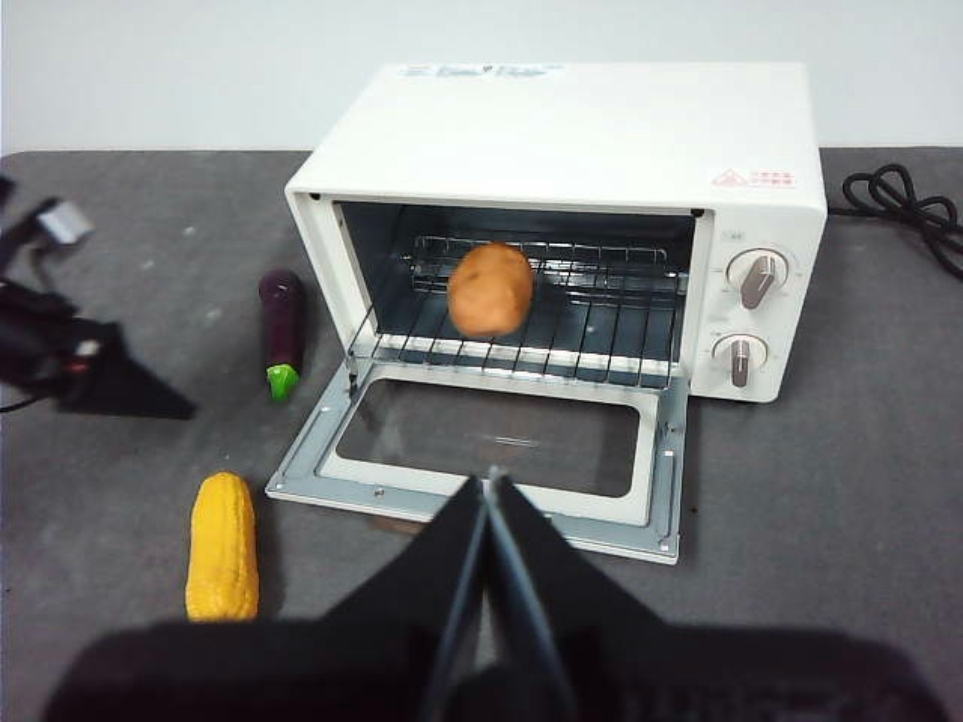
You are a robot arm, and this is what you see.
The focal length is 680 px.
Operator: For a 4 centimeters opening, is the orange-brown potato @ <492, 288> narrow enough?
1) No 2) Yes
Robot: 1)
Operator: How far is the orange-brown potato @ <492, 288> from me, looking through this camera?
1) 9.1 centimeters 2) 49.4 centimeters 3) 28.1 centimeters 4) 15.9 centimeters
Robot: 2)
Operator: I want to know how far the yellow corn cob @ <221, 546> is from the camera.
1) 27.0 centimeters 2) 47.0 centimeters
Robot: 2)
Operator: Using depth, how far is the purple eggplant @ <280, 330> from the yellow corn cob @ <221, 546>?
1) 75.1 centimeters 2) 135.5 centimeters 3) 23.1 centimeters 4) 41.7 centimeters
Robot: 3)
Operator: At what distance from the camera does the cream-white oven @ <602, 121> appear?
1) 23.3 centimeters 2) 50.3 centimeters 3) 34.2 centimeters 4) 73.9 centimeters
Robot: 2)
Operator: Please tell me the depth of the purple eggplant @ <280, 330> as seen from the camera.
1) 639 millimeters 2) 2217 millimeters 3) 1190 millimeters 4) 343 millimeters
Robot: 1)
